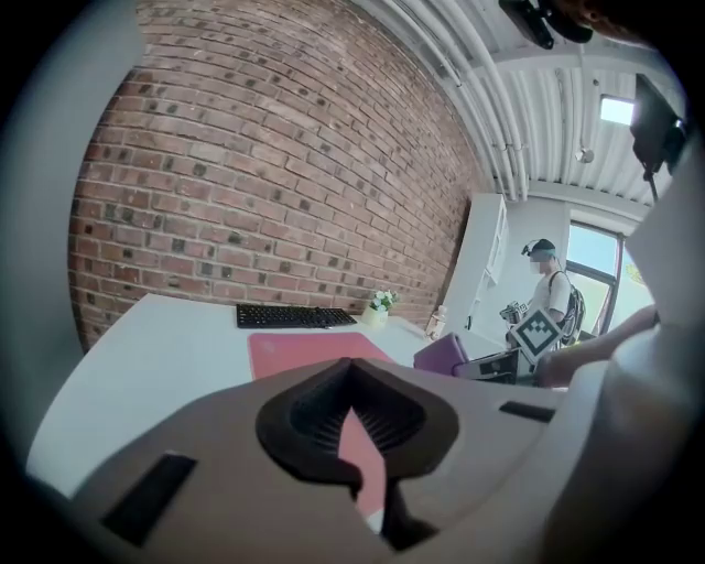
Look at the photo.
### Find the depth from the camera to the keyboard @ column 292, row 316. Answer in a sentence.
It's 0.544 meters away.

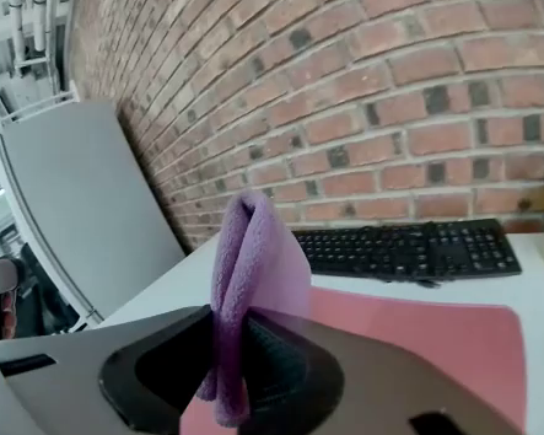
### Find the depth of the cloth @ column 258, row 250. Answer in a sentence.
It's 0.101 meters away.

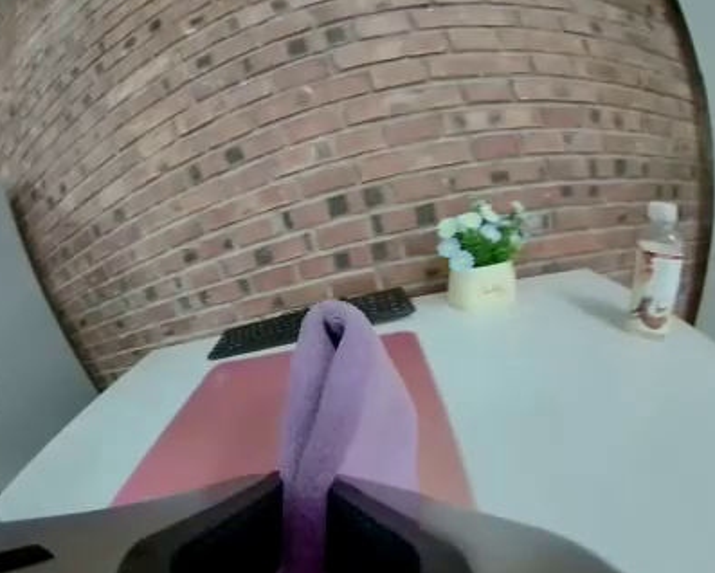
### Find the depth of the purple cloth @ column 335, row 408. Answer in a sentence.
It's 0.091 meters away.

